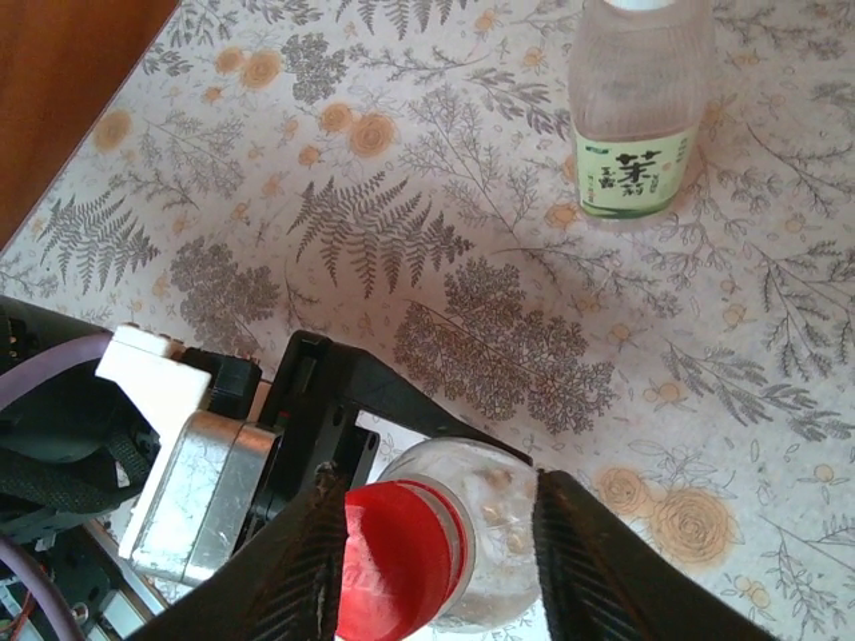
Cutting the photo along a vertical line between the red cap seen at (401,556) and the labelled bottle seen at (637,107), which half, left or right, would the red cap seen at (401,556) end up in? left
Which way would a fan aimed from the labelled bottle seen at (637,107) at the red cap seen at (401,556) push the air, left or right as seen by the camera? left
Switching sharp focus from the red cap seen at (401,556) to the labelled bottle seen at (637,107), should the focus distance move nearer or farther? farther
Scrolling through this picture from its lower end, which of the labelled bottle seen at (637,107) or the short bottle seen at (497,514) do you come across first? the short bottle
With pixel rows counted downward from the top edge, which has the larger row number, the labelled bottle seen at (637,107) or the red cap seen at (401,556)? the red cap
